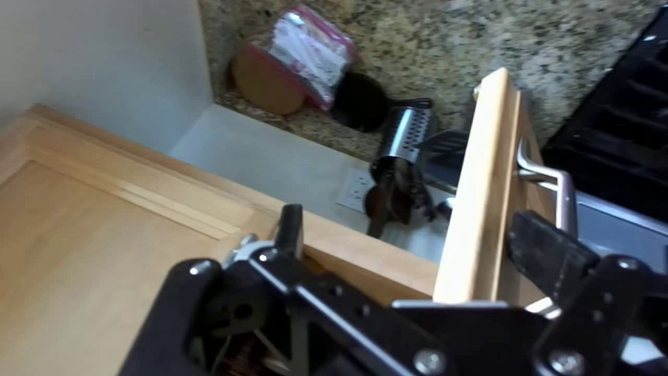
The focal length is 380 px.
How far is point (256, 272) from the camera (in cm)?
11.0
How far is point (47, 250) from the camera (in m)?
0.380
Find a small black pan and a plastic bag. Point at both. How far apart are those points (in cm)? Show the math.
Small black pan: at (362, 102), depth ≈ 89.3 cm
Plastic bag: at (307, 46), depth ≈ 77.6 cm
Gap in the image plane ≈ 15.0 cm
Depth gap = 89.3 - 77.6 = 11.7 cm
Total distance = √(gap in the image plane² + depth gap²) = √(15.0² + 11.7²) = 19.0 cm
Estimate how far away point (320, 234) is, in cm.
44.5
